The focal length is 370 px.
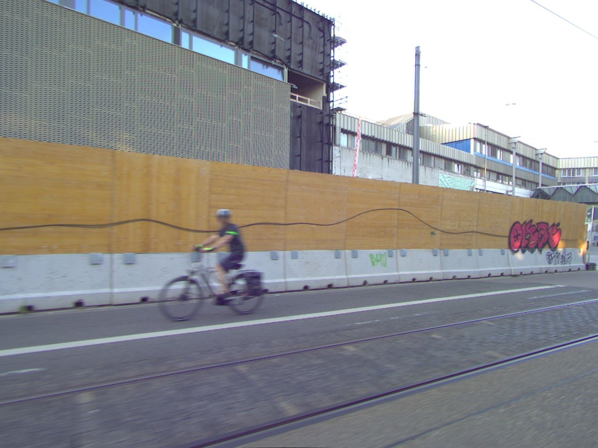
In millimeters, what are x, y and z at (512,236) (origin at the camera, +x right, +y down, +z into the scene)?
(8553, 502, 14932)

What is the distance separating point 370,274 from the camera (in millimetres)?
10802

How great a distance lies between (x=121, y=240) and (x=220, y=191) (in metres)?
2.34

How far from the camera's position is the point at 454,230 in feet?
43.0

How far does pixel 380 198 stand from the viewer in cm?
1115

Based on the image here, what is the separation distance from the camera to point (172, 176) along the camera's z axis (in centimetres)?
794

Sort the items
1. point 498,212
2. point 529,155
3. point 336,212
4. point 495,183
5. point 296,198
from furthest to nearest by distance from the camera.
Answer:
point 529,155 → point 495,183 → point 498,212 → point 336,212 → point 296,198

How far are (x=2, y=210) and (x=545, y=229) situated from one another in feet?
61.5

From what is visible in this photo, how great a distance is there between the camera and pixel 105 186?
723 centimetres

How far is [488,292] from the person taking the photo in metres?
9.15

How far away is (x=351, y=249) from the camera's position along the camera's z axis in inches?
415

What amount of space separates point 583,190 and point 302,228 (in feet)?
219

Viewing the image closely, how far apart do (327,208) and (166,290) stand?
4659mm

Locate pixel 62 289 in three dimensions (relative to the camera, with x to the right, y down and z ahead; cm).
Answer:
(-448, 119, 685)

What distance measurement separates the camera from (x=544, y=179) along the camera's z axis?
70601mm

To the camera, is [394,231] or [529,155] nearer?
[394,231]

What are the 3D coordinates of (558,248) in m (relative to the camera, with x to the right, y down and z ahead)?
(11.66, 1.06, 16.85)

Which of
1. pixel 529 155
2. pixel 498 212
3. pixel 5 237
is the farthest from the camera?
pixel 529 155

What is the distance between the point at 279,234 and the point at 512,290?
612cm

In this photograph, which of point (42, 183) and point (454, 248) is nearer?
point (42, 183)

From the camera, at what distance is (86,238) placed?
7.11 meters

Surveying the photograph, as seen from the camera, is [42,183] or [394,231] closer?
[42,183]

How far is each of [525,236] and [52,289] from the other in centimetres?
1639
